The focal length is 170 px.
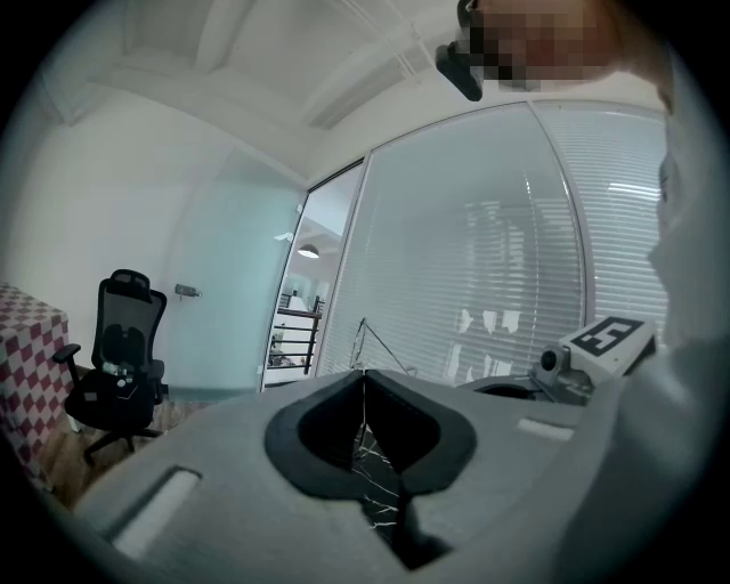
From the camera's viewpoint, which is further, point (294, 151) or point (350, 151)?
point (294, 151)

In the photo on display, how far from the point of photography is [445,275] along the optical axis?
2.041ft

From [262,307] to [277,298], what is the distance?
0.18 m

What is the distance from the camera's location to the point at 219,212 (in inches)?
45.76

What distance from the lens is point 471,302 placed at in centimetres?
54.0

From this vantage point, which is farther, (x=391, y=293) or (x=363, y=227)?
(x=363, y=227)

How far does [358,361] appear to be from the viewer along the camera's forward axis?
30.80 inches

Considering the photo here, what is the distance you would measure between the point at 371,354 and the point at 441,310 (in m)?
0.36

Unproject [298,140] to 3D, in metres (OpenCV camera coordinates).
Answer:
(-0.798, -1.795, 1.635)

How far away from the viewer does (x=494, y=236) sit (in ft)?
1.72

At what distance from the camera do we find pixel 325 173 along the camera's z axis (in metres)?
1.53

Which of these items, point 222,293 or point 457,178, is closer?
point 457,178

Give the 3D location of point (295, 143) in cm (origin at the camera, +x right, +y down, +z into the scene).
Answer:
(-81.3, -174.0, 161.7)

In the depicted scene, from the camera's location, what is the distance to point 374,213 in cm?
94.8

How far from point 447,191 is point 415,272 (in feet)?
1.35

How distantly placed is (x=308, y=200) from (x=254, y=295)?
1.21 meters

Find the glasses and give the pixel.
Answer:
(358, 343)

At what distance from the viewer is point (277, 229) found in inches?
63.09
